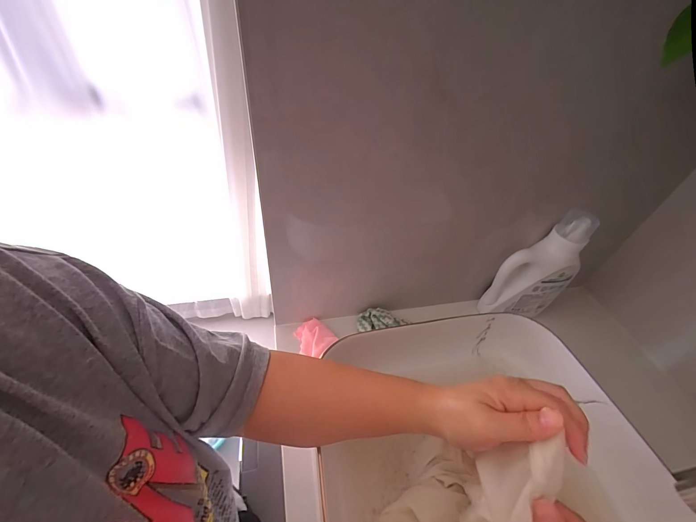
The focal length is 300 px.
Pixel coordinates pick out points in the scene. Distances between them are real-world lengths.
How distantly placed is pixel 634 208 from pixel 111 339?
84.9 cm

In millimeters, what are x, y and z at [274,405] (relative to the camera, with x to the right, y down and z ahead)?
(-75, 147, 310)

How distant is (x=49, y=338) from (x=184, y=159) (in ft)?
4.204

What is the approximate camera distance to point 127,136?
47.01 inches

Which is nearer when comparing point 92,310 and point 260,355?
point 92,310

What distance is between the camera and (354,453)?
0.386m

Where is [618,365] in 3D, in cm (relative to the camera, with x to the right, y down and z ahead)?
(52.2, 20.1, 58.9)

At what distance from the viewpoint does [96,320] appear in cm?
21.6

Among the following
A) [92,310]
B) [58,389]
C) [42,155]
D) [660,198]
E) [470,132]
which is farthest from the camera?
[42,155]

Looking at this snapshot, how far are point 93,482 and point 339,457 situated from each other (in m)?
0.268

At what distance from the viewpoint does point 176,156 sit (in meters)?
1.264

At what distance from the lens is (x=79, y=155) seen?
1176 millimetres

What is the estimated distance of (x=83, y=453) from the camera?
186 millimetres

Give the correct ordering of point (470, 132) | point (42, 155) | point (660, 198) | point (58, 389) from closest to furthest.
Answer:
point (58, 389) < point (470, 132) < point (660, 198) < point (42, 155)

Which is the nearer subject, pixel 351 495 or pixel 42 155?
pixel 351 495

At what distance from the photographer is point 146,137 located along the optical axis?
120.2 cm

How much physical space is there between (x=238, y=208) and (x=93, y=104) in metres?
0.586

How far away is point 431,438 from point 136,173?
1457 mm

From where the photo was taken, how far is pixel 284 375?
31.7cm

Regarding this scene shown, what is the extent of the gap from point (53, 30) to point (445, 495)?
55.70 inches

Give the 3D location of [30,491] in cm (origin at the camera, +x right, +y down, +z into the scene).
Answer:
(-16.3, 11.8, 15.6)

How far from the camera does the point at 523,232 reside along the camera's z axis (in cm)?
53.9

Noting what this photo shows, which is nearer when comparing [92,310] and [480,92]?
[92,310]
